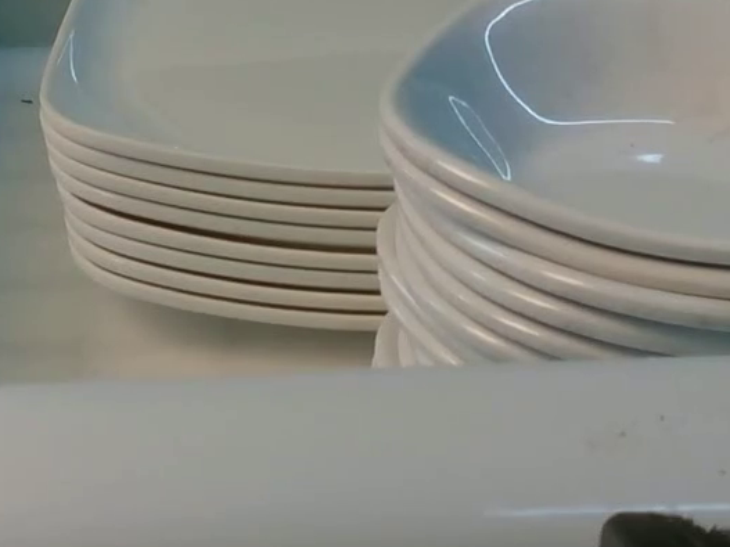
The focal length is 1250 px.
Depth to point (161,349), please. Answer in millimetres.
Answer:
roughly 396 millimetres
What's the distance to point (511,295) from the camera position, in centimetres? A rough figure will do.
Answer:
roughly 23 centimetres
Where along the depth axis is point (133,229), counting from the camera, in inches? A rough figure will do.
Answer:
roughly 15 inches
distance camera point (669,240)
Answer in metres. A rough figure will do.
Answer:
roughly 0.22 metres
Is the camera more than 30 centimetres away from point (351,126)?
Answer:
yes
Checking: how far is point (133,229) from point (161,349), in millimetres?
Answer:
roughly 47 millimetres
